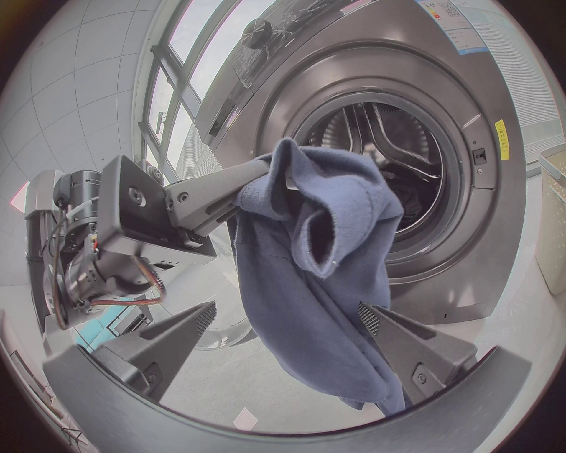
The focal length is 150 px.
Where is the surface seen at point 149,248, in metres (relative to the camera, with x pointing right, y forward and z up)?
(-0.069, 0.063, -0.012)

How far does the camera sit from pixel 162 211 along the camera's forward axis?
0.074 meters

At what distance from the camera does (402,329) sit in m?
0.054

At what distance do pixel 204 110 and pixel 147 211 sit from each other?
1.255 feet

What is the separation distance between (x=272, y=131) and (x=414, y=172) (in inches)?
16.89

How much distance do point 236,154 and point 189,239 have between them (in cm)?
30.5

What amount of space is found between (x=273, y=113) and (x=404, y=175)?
0.420 metres

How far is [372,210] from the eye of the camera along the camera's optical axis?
0.201 feet

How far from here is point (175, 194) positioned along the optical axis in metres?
0.078

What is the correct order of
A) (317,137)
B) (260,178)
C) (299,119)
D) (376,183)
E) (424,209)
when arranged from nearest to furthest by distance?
1. (376,183)
2. (260,178)
3. (299,119)
4. (424,209)
5. (317,137)

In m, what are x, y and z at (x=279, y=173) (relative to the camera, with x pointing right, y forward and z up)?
(-0.002, 0.075, 0.026)

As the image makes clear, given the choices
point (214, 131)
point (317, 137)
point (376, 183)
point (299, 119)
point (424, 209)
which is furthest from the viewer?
point (317, 137)

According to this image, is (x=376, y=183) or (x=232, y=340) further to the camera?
(x=232, y=340)

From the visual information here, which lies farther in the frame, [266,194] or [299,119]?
[299,119]

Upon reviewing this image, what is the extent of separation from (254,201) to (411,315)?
1.698 feet

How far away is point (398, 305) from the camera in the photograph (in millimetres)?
323

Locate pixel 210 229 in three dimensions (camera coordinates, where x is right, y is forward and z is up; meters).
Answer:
(-0.054, 0.107, -0.003)

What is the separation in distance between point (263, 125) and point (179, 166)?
2.557 meters

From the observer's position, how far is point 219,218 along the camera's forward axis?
0.347ft

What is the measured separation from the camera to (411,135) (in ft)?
1.051

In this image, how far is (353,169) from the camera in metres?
0.075

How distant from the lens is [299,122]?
0.733ft

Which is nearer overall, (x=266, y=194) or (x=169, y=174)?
(x=266, y=194)
